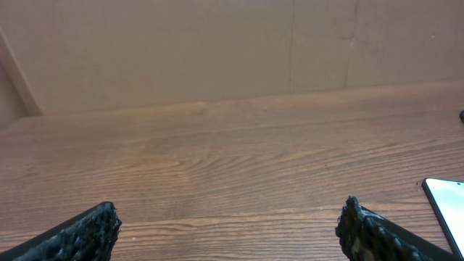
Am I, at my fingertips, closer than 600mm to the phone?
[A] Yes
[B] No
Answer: A
